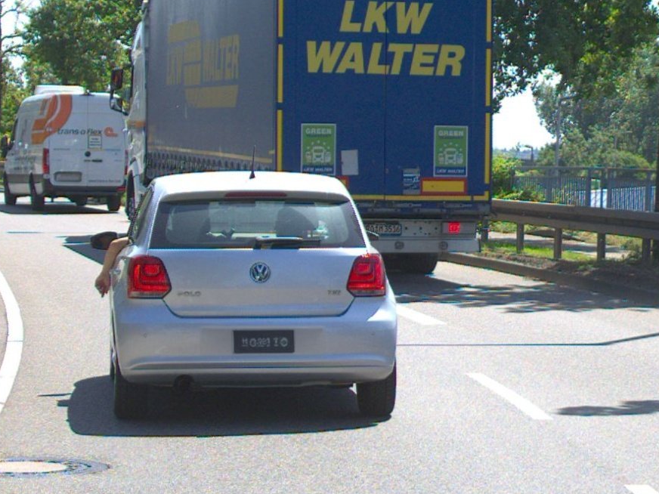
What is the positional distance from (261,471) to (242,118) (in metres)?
21.2

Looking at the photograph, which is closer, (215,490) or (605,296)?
(215,490)

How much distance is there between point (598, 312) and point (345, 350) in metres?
10.6

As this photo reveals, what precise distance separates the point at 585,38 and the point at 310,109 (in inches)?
490

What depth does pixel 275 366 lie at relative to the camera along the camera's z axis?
14397mm

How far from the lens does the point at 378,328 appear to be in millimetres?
14611

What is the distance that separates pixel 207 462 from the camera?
43.1ft

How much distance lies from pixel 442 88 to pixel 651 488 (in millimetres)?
17491

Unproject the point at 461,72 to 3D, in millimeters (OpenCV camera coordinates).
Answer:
(1500, -1983, 29482)

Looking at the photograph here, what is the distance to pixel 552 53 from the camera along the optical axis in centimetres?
3993

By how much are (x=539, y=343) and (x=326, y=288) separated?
672cm

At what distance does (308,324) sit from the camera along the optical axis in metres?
14.4

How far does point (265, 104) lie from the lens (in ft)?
105

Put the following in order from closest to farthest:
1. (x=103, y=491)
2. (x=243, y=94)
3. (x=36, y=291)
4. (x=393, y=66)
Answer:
(x=103, y=491) < (x=36, y=291) < (x=393, y=66) < (x=243, y=94)

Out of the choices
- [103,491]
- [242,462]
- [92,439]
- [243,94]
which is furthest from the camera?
[243,94]

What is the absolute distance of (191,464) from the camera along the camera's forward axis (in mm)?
13140

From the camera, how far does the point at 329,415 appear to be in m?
15.4

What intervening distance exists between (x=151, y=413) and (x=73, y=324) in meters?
8.06

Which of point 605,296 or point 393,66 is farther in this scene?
point 393,66

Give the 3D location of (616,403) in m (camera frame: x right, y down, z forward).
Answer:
(1.80, 0.98, 16.19)

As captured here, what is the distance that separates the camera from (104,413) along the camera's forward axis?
51.0 ft

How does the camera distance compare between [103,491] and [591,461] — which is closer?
[103,491]

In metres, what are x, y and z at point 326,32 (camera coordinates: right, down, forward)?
(-0.03, -2.40, 29.24)
